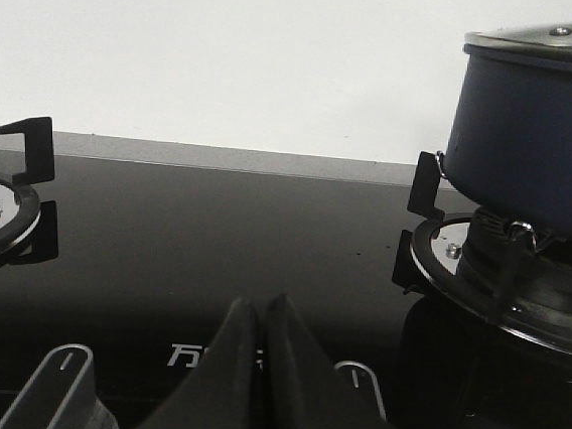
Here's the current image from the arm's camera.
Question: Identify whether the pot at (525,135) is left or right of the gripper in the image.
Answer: I'd say right.

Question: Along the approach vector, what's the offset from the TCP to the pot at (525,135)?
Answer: Close to 0.144 meters.

